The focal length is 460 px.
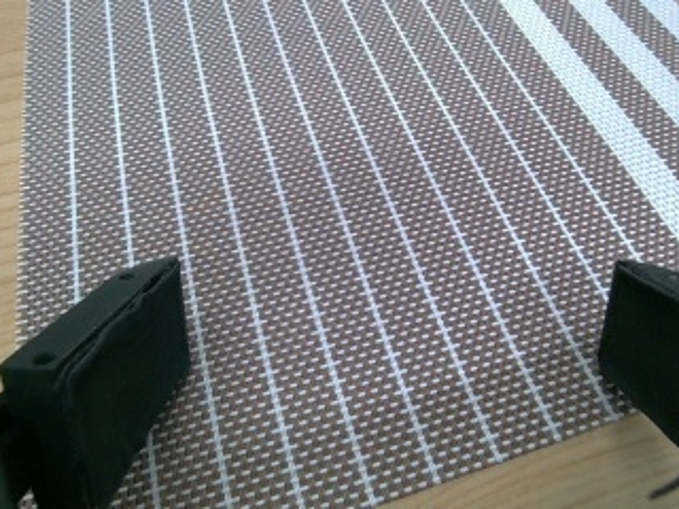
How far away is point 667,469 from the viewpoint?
3.40 inches

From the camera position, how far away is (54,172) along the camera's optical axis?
0.124 metres

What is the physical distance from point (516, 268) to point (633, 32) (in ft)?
0.324

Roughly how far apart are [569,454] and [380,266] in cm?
5.4

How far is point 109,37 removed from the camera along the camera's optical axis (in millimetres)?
149

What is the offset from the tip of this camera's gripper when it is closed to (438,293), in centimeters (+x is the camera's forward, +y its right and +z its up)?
(-0.9, 1.0, -0.2)

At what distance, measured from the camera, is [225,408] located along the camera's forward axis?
0.095 metres

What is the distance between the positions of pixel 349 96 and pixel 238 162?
0.038m

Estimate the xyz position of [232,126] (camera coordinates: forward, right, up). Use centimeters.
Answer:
(13.0, -3.0, 3.6)

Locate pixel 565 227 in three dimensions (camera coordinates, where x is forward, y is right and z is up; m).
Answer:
(0.112, 0.056, 0.007)

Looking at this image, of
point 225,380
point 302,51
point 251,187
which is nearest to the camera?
point 225,380

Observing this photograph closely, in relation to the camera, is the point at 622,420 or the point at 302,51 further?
the point at 302,51

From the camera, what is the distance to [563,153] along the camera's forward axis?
122 mm

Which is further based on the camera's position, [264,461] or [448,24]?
[448,24]

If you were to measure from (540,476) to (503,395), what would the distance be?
0.016m

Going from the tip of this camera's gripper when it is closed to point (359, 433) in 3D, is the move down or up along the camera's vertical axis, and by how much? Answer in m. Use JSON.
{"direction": "down", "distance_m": 0.028}

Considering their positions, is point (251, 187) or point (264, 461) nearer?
point (264, 461)

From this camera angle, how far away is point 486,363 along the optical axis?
9.7 centimetres

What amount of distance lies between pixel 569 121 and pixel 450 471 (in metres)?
0.099

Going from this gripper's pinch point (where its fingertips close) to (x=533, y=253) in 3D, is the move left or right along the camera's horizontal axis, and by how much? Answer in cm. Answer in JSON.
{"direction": "right", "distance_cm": 3.4}

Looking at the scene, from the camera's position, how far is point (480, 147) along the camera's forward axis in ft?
0.407

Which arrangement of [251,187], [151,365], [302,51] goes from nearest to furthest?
[151,365]
[251,187]
[302,51]

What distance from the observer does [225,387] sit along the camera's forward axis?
97 mm

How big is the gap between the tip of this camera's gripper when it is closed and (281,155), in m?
0.045

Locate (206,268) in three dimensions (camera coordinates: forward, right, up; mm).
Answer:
(109, -31, -3)

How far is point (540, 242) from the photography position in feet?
0.360

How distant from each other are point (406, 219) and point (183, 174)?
5.9 centimetres
